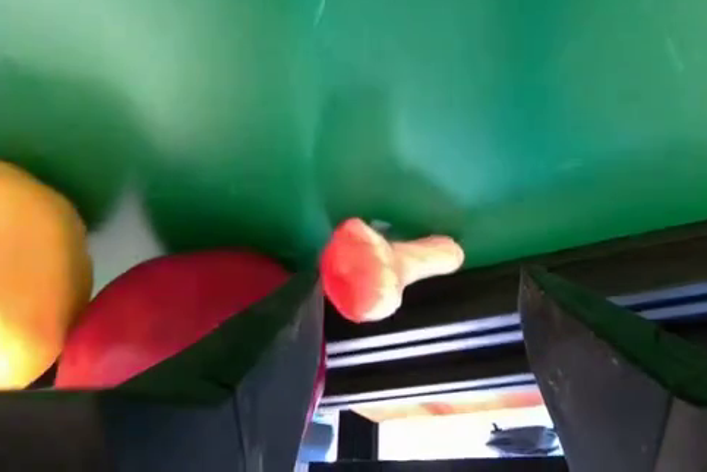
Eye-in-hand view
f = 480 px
**After the wrist spins the camera half a turn around its viewing axis, where would the yellow fruit at (0,245) be relative to the red fruit at (180,293): right or left?**
right

**From the viewpoint of someone facing the lens, which side is the yellow fruit at (0,245) on when compared to the red fruit at (180,293), right or left?**
right

